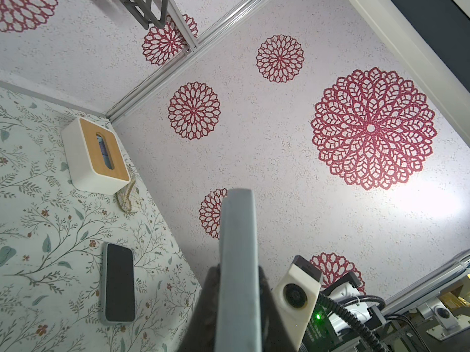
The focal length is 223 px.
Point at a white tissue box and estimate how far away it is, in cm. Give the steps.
Pixel: (95, 157)
Opposite edges: (69, 165), (119, 147)
Size in pixels = sqrt((119 - 69)**2 + (165 - 147)**2) = 53 px
True size ~ 13.4 cm
Distance from the camera = focal length * true size / size in pixels = 223 * 13.4 / 53 = 56.4 cm
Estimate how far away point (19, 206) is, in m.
0.389
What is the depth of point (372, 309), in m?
0.416
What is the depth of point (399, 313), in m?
0.688
